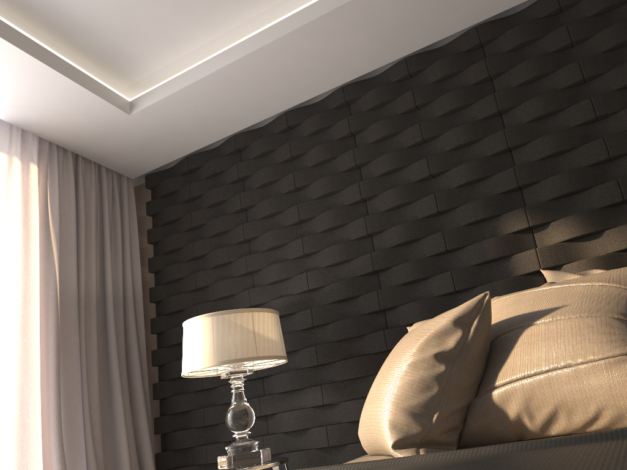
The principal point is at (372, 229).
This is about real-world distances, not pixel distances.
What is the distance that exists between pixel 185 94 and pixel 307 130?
69cm

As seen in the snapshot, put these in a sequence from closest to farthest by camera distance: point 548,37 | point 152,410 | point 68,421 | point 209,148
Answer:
point 548,37
point 68,421
point 152,410
point 209,148

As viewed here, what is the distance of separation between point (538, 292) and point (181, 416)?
2.48 m

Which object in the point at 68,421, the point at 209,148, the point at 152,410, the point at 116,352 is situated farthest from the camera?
the point at 209,148

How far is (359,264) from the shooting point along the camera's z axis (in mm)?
2796

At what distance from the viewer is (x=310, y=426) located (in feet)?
8.99

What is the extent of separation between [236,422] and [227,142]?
1.80 meters

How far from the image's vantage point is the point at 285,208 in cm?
310

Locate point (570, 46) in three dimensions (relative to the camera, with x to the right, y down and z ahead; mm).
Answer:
(933, -863, 2533)

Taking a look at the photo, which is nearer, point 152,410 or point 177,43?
point 177,43

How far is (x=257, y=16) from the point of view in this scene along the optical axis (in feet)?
8.87

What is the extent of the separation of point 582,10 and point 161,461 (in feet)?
10.8

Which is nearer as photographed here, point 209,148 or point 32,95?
point 32,95

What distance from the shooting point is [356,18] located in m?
2.56

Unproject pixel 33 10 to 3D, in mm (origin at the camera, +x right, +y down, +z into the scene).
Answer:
(-1532, -991, 2438)

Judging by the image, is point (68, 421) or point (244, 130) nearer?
point (68, 421)

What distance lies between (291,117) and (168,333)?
1.52m

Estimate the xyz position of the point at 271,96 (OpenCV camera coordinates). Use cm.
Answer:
(-58, -76, 307)

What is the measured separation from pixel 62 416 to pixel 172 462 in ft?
2.26

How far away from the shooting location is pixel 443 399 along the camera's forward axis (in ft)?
4.39

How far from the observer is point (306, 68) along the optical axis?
2.87m

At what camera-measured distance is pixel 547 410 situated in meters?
1.26

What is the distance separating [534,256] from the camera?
2.38 meters
